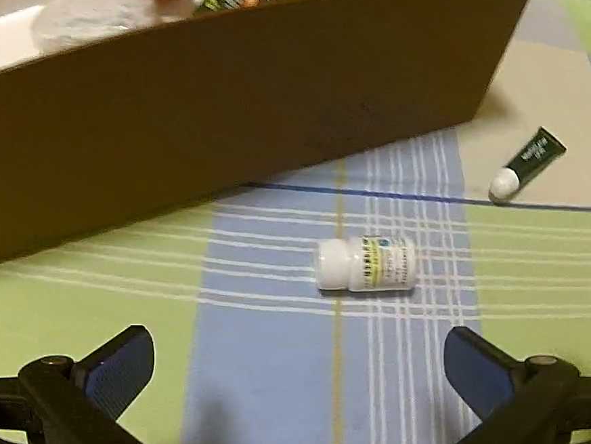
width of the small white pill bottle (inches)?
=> 1.0
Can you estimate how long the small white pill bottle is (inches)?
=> 1.9
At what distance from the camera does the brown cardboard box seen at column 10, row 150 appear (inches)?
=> 7.4
